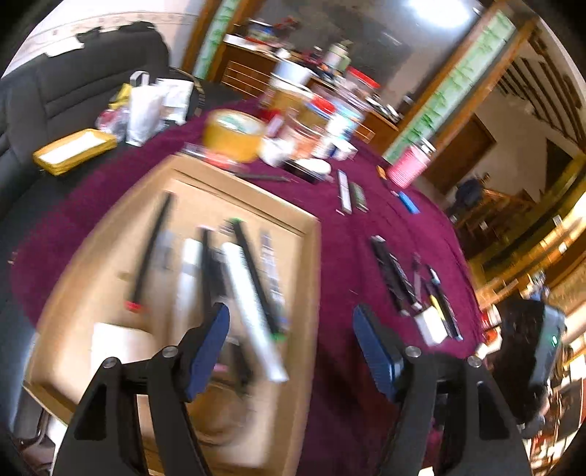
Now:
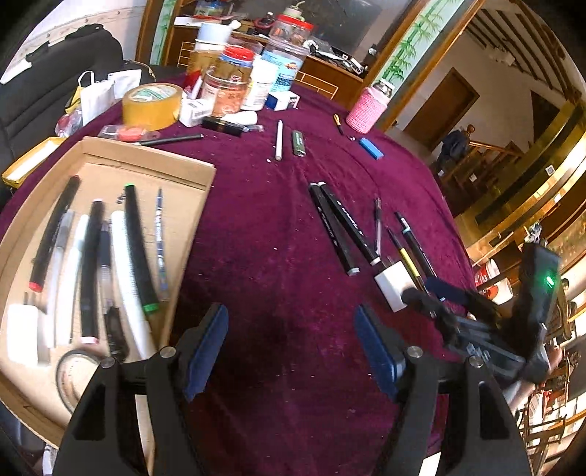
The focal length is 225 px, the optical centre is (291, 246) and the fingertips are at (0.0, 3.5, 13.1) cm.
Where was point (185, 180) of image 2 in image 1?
[286, 224]
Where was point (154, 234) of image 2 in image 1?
[265, 271]
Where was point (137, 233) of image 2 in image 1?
[253, 268]
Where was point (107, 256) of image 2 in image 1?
[221, 286]
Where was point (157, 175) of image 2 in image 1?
[257, 213]
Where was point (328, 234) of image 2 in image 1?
[385, 281]
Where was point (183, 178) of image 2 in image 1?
[284, 222]
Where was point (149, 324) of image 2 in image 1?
[279, 356]
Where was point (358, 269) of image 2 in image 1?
[405, 311]
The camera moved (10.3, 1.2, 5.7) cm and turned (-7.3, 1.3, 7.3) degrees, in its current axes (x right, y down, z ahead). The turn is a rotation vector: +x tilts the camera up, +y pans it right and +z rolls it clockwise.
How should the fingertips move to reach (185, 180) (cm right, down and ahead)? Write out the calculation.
Same point in image 1: (286, 224)
Lens distortion: too large to triangulate
Depth by eye: about 23.9 cm
Right of the camera: about -12.6 cm
Down from the camera: about -7.8 cm
Offset = (right, down, depth) - fingertips = (-12.6, -7.8, 23.9) - (0.0, 3.5, 13.1) = (-12.6, -11.3, 10.8) cm
Would closing now pinch that exact spot? no
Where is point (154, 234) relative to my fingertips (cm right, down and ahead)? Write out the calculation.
Same point in image 1: (265, 271)
Lens distortion: too large to triangulate
Depth by eye: about 19.5 cm
Right of the camera: about -13.6 cm
Down from the camera: about -1.2 cm
Offset = (right, down, depth) - fingertips = (-13.6, -1.2, 19.5) - (0.0, 3.5, 13.1) = (-13.6, -4.7, 6.4) cm
Would closing now pinch that exact spot? no
